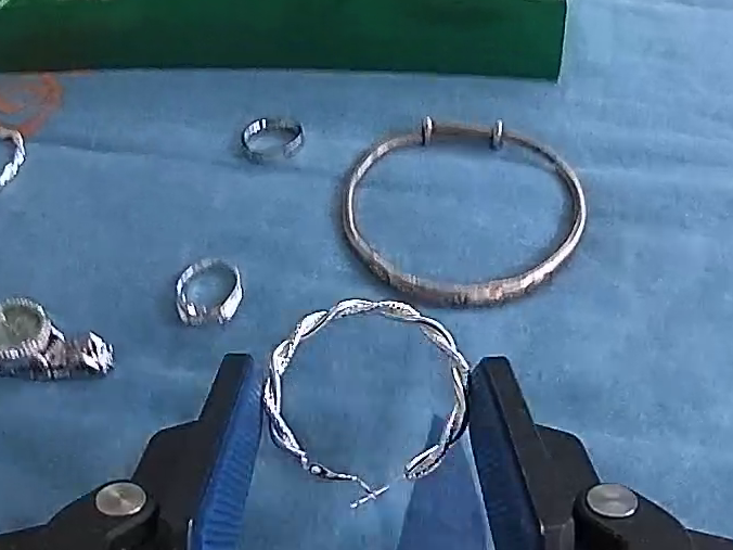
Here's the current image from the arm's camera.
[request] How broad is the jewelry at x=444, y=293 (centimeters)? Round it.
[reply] Close to 7 cm.
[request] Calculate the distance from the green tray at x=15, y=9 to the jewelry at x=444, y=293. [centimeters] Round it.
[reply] Estimated: 21 cm.
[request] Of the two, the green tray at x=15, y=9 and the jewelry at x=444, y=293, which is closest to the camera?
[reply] It's the jewelry.
